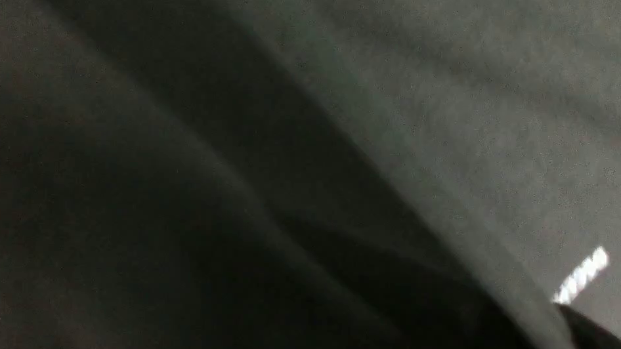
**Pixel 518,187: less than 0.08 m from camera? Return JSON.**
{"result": false}

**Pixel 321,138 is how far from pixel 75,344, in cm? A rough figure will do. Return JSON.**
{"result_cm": 7}

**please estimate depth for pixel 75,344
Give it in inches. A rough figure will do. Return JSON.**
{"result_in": 5}

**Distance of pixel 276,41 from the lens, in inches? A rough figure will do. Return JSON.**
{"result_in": 5}

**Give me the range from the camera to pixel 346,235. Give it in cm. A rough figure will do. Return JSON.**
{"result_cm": 14}

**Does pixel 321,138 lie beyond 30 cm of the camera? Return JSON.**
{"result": false}

